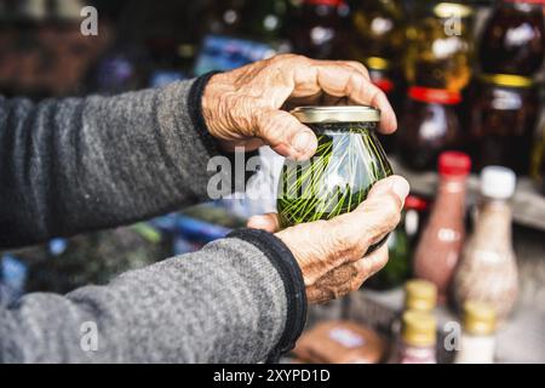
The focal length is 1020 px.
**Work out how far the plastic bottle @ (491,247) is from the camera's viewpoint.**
Looks like 45.9 inches.

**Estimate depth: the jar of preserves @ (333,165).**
That's 32.6 inches.

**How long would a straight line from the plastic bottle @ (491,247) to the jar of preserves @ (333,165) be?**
They're about 15.8 inches apart.

